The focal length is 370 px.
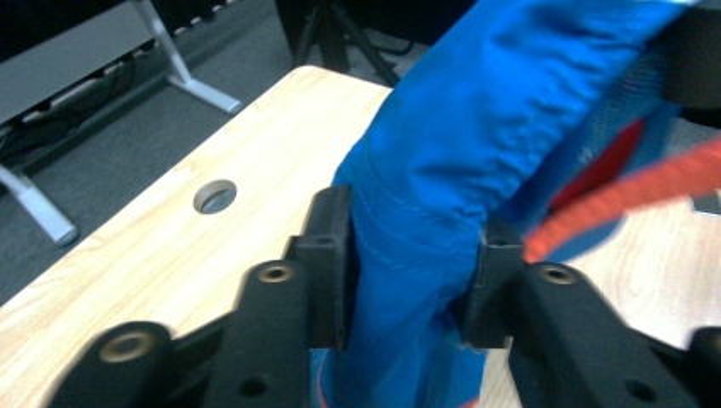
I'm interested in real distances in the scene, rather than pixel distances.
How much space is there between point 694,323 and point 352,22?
1.353 meters

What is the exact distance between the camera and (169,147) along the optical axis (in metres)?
1.431

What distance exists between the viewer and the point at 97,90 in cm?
172.7

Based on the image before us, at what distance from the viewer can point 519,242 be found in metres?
0.074

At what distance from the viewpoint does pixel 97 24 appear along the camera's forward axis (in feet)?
4.353

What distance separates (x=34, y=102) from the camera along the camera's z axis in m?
1.291

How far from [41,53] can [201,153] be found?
1268 millimetres

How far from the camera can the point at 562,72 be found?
0.062 metres

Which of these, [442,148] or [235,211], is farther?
[235,211]

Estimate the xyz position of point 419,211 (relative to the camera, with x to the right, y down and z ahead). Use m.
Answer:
(0.012, 0.001, 0.075)

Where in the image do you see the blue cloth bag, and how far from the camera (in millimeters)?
[476, 145], 69 millimeters

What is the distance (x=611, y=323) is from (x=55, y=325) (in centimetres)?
43.1

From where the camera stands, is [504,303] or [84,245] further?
[84,245]

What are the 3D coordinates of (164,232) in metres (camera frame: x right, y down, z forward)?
(-0.206, 0.029, 0.386)

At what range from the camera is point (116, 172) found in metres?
1.376

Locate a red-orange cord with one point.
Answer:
(630, 199)

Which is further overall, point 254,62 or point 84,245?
point 254,62

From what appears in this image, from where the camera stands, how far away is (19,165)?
1.447 meters

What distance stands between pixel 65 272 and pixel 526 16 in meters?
0.458
